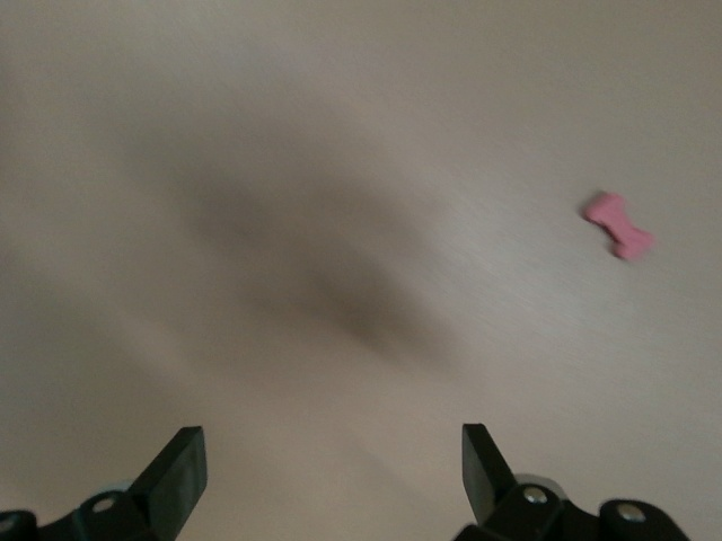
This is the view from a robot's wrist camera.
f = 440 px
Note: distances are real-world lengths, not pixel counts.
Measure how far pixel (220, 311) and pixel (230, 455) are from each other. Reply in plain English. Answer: In the real scene, pixel (220, 311) and pixel (230, 455) are separated by 84 millimeters, point to point.
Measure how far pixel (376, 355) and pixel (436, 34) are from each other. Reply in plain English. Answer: In the real scene, pixel (376, 355) and pixel (436, 34) are separated by 164 millimeters, point to point.
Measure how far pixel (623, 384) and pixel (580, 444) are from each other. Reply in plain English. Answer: In the real scene, pixel (623, 384) and pixel (580, 444) are separated by 39 millimeters, point to point.
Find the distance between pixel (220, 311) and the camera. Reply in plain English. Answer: In this image, the depth of pixel (220, 311) is roughly 235 millimeters.
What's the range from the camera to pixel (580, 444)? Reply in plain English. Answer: Measured from the camera, pixel (580, 444) is 231 millimeters away.
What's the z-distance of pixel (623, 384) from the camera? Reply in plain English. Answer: The z-distance from the camera to pixel (623, 384) is 225 millimeters.
